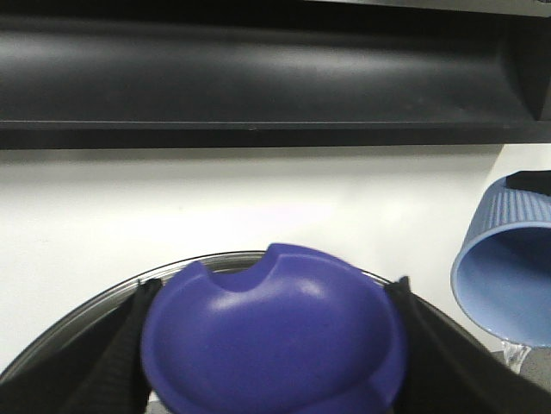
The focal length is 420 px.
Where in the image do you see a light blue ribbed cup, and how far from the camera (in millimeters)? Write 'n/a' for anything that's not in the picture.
(508, 259), 286 mm

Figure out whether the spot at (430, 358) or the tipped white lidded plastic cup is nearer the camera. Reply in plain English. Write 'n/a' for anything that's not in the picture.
n/a

